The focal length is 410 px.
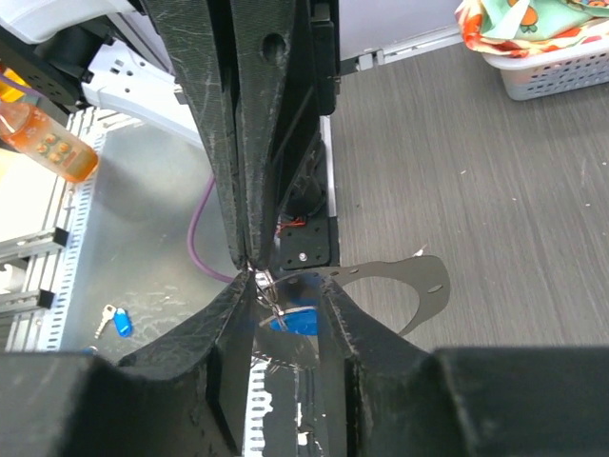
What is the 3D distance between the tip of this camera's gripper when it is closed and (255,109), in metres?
0.062

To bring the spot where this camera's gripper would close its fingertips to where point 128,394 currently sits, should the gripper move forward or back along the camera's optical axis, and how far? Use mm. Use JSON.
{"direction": "back", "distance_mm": 108}

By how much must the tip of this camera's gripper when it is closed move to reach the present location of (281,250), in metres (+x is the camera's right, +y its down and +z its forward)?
(-0.025, 0.011, 0.416)

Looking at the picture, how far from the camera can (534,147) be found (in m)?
0.513

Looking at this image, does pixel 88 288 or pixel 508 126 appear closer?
pixel 508 126

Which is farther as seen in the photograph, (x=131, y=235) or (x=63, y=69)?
(x=131, y=235)

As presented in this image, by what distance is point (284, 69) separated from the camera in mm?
136

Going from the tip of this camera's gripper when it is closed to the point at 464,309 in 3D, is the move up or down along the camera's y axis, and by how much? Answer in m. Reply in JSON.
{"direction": "down", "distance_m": 0.071}

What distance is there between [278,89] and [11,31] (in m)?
0.353

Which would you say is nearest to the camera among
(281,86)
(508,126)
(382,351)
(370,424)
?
(370,424)

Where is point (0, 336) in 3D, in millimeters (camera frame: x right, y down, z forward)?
(-563, 200, 735)

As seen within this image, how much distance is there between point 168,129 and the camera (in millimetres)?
450

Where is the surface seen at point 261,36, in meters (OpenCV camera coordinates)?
(-0.014, -0.061, 0.131)

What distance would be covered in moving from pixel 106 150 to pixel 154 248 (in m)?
0.279

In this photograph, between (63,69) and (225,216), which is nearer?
(225,216)

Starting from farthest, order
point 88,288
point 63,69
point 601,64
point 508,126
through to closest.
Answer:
1. point 88,288
2. point 508,126
3. point 601,64
4. point 63,69

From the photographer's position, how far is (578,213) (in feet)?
1.523

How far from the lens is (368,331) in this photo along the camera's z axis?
0.091 metres

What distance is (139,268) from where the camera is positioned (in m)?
0.647

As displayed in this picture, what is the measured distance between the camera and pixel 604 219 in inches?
17.82

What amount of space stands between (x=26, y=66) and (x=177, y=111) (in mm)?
143

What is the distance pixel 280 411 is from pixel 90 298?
377 millimetres

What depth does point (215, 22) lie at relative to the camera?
13.2 cm

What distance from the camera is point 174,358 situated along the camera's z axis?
0.237 feet

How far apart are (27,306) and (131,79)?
0.471m

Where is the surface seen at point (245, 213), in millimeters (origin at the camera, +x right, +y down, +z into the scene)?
(-22, -5, 153)

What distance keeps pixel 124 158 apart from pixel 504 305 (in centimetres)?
68.2
